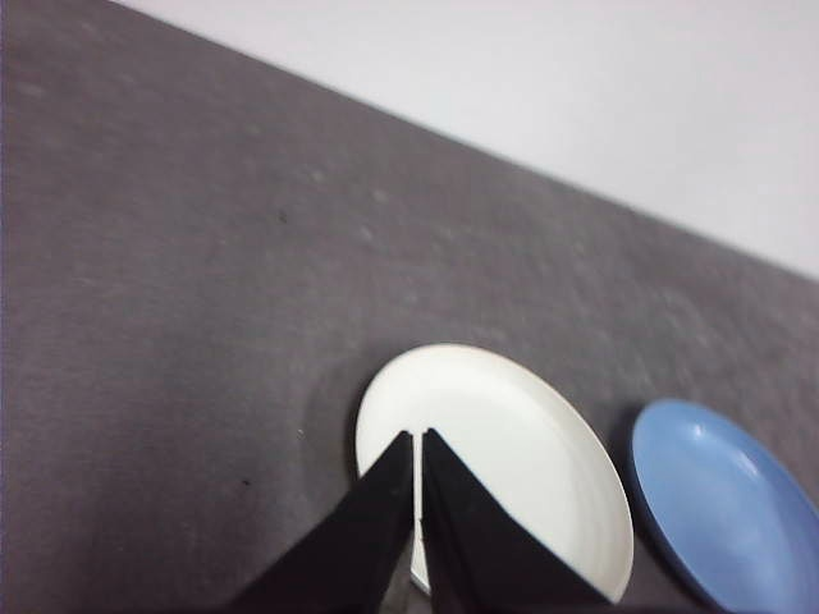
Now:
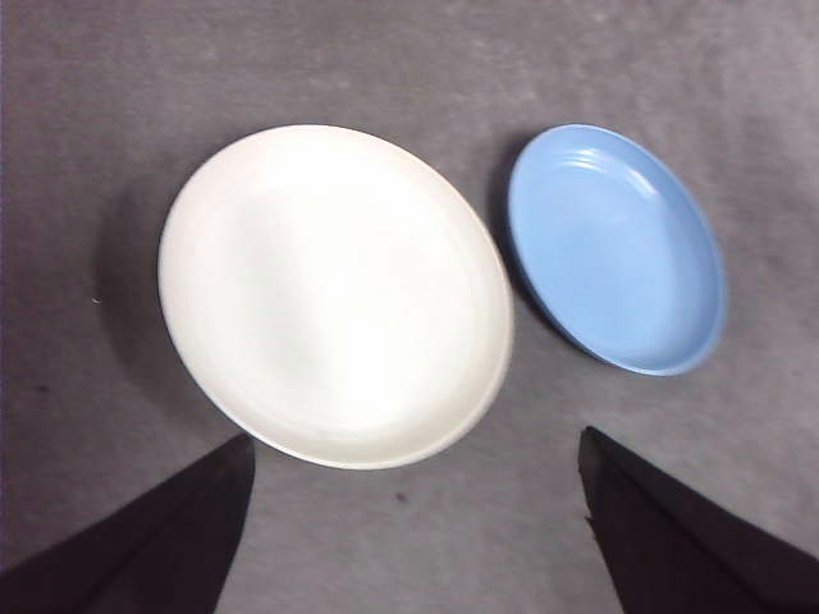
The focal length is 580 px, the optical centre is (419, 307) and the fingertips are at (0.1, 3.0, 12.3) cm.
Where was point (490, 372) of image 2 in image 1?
[614, 583]
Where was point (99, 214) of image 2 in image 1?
[318, 373]
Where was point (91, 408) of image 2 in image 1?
[274, 508]
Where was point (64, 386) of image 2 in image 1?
[260, 486]
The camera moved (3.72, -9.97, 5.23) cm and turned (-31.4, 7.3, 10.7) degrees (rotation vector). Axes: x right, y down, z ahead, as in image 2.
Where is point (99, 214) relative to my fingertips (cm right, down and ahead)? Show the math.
Match in image 1: (318, 373)
Lens distortion: small
With the camera's turn undone = (318, 373) rotated by (31.4, -7.3, -10.7) degrees = (209, 65)
Parallax in y = 65 - 214 = -149 px
Pixels from centre = 65 - 307 = -242 px
Depth = (focal length × move down - pixels from centre × move ahead) / parallax = (580 × (-9.97) - (-242) × 5.23) / (-149) = (-5782.6 - (-1265.66)) / (-149) = -4516.94 / (-149) = 30.3 cm
Right of the camera = (x - centre x) × depth / focal length = (99 - 419) × 30.3 / 580 = -16.7 cm
Down from the camera = (y - centre y) × depth / focal length = (214 - 307) × 30.3 / 580 = -4.9 cm
From the fingertips = (right, down, depth) - fingertips = (-16.7, -4.9, 30.3) - (0.1, 3.0, 12.3) = (-16.8, -7.9, 18.0) cm
Between the fingers? no
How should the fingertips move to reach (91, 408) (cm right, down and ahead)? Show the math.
Match in image 1: (274, 508)
Lens distortion: small
With the camera's turn undone = (274, 508) rotated by (31.4, -7.3, -10.7) degrees = (210, 214)
Parallax in y = 214 - 408 = -194 px
Pixels from centre = 214 - 307 = -93 px
Depth = (focal length × move down - pixels from centre × move ahead) / parallax = (580 × (-9.97) - (-93) × 5.23) / (-194) = (-5782.6 - (-486.39)) / (-194) = -5296.21 / (-194) = 27.3 cm
Right of the camera = (x - centre x) × depth / focal length = (91 - 419) × 27.3 / 580 = -15.4 cm
Down from the camera = (y - centre y) × depth / focal length = (408 - 307) × 27.3 / 580 = 4.8 cm
From the fingertips = (right, down, depth) - fingertips = (-15.4, 4.8, 27.3) - (0.1, 3.0, 12.3) = (-15.5, 1.8, 15.0) cm
Between the fingers? no
